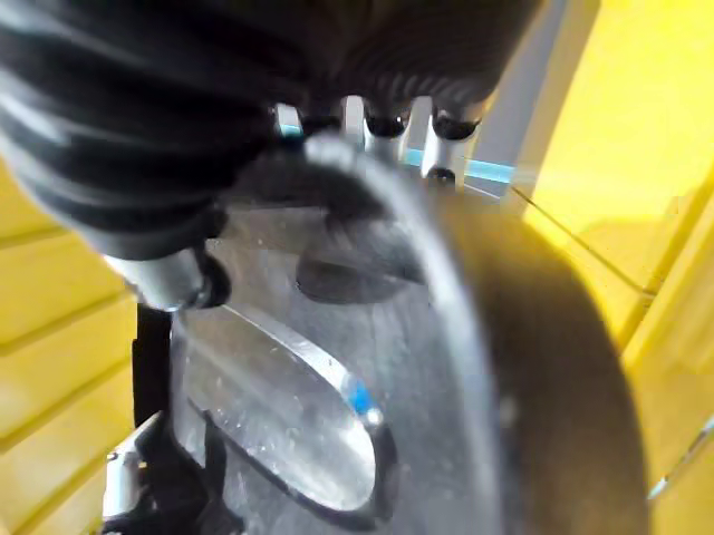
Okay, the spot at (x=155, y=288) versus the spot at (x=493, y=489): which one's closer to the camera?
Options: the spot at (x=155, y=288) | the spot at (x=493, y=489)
the spot at (x=493, y=489)
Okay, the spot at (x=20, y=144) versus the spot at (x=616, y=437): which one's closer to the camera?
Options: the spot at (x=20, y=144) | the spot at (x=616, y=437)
the spot at (x=20, y=144)
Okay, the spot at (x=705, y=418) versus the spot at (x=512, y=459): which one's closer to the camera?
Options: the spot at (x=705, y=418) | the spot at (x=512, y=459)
the spot at (x=512, y=459)
